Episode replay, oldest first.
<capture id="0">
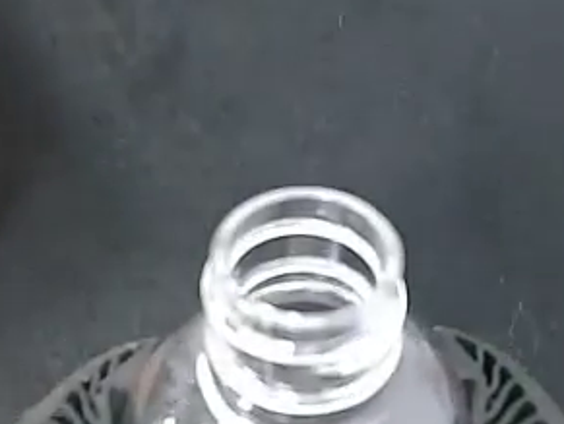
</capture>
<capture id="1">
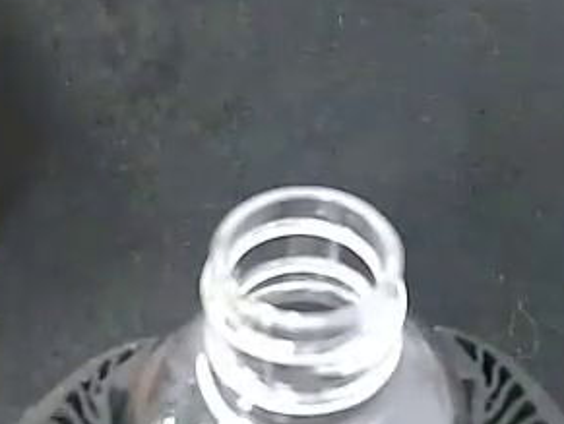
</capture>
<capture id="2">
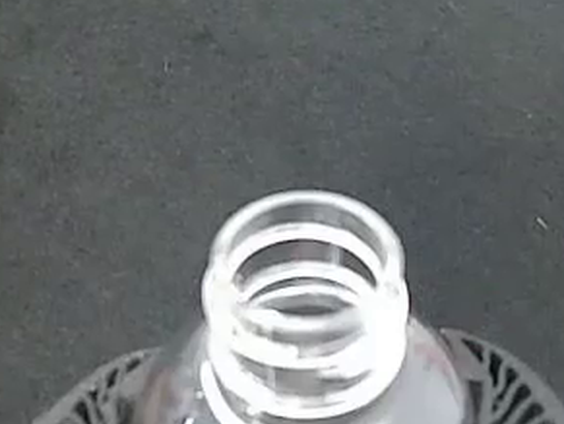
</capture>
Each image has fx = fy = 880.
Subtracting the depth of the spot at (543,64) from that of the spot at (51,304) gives -4.1 cm.
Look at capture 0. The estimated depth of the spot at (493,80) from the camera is 22.5 cm.
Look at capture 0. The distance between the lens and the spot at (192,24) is 24.0 cm.
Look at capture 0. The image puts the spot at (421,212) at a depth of 21.3 cm.
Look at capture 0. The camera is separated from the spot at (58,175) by 22.5 cm.
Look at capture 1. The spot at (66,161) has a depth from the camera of 22.8 cm.
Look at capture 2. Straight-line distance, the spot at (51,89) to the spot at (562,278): 14.8 cm.
